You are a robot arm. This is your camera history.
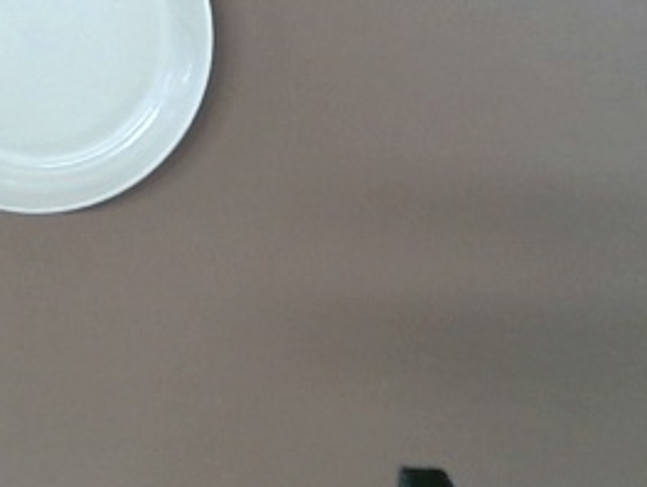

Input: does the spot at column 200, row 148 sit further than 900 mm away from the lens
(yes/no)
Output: No.
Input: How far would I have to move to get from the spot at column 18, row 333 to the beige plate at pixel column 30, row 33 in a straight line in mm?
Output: 184
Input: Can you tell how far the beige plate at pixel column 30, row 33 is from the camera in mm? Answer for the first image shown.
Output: 514
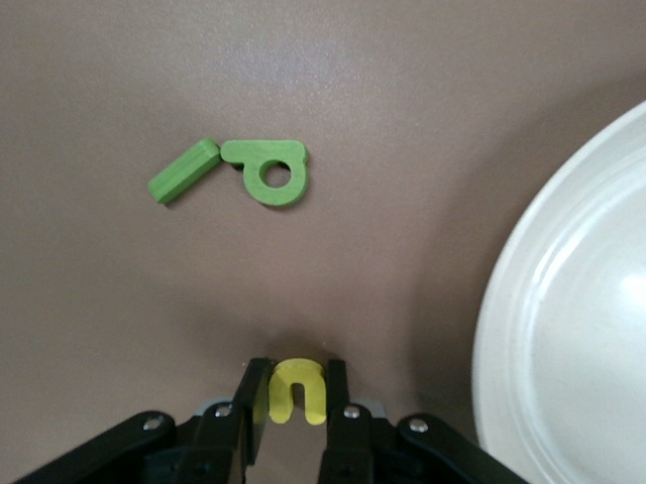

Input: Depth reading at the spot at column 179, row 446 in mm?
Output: 110
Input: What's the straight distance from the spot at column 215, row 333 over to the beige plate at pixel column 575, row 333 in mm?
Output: 139
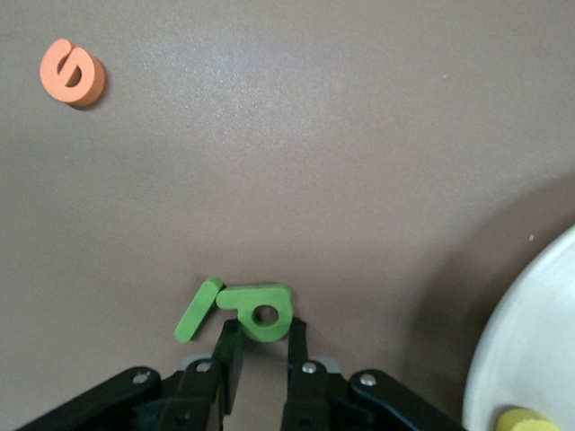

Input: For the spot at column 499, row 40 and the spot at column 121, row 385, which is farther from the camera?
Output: spot at column 499, row 40
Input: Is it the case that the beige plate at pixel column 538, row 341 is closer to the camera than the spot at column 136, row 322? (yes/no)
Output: Yes.
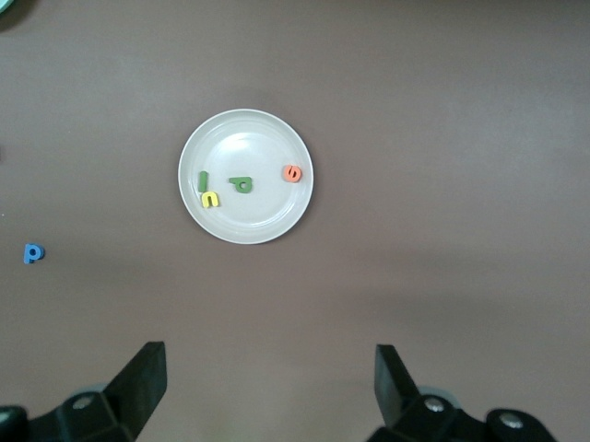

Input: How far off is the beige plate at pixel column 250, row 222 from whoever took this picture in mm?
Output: 556
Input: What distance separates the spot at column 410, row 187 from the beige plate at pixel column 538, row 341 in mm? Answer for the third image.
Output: 82
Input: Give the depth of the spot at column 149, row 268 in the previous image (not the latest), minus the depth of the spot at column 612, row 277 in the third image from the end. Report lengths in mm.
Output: 23
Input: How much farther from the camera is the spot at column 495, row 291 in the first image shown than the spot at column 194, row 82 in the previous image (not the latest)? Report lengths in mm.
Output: 448
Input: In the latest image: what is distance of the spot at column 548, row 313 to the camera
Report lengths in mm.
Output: 586
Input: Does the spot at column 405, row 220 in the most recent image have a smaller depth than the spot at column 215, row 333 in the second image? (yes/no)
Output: No.
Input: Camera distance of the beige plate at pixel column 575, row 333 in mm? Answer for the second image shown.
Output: 143
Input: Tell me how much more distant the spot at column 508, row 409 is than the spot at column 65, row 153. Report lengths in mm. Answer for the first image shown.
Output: 91
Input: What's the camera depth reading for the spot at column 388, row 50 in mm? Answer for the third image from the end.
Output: 147
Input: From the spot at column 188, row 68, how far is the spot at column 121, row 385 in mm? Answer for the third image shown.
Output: 129
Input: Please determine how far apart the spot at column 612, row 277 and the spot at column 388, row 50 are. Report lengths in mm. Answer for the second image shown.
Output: 117
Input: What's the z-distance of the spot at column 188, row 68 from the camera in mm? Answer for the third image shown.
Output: 156
